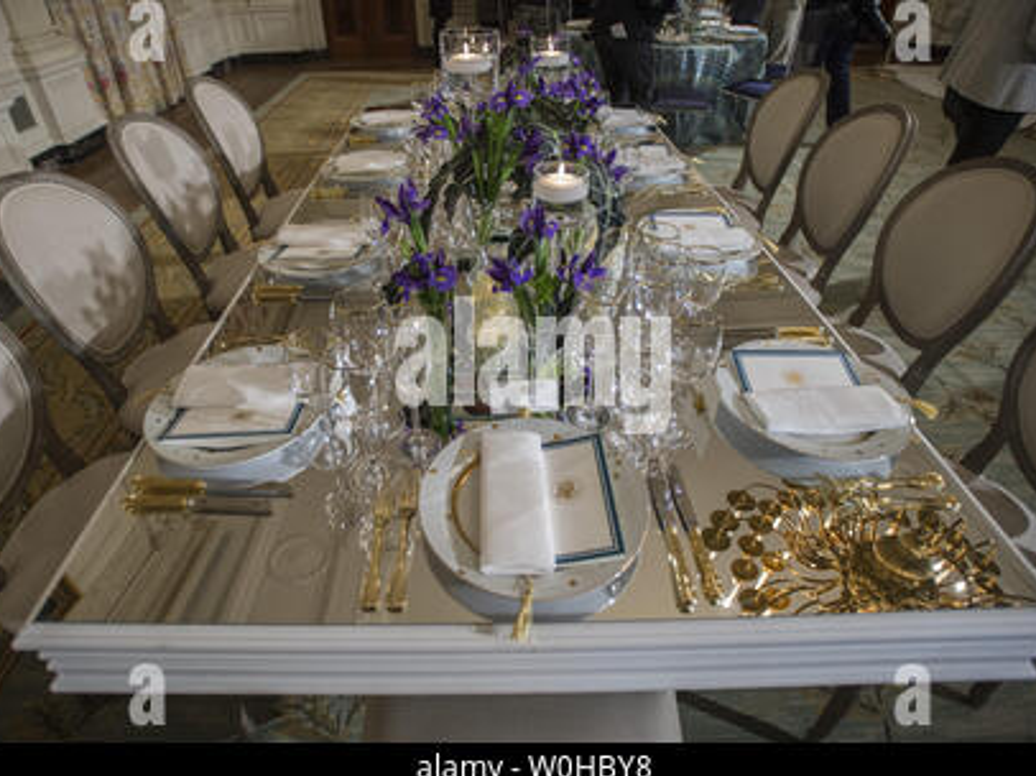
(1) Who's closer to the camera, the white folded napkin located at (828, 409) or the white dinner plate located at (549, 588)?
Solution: the white dinner plate
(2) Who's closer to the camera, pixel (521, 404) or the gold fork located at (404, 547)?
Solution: the gold fork located at (404, 547)
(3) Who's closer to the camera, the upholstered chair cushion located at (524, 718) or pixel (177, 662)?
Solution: pixel (177, 662)
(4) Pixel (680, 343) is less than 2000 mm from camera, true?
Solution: yes
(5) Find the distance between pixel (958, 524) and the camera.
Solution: 101.3 cm
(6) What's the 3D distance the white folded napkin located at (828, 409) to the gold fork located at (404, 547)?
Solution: 66.0 cm
